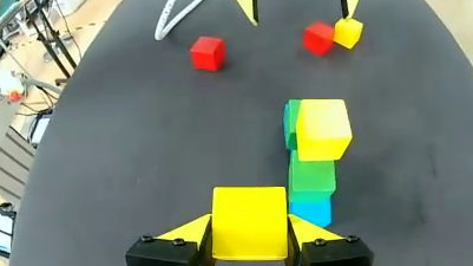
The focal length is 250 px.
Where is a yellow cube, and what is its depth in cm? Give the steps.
Position in the image: (249, 215)
Endpoints: (212, 223), (287, 223)
Size in pixels = 287 - 212 = 75 px
Actual size ~ 2.9 cm
Depth = focal length * actual size / size in pixels = 250 * 2.9 / 75 = 9.7 cm
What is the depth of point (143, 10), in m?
0.397
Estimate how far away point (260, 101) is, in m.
0.272
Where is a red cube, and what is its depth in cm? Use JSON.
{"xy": [208, 52], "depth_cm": 27.6}
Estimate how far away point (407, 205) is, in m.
0.202
